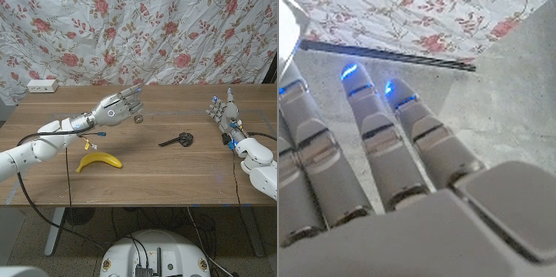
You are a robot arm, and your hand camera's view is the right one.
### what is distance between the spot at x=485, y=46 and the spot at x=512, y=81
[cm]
30.2 centimetres

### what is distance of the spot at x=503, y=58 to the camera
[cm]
135.5 centimetres

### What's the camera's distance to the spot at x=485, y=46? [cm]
108.5 centimetres

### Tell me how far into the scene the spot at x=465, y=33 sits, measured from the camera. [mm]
990 millimetres

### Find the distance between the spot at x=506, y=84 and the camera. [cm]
132.7 centimetres

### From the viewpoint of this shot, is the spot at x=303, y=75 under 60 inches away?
yes

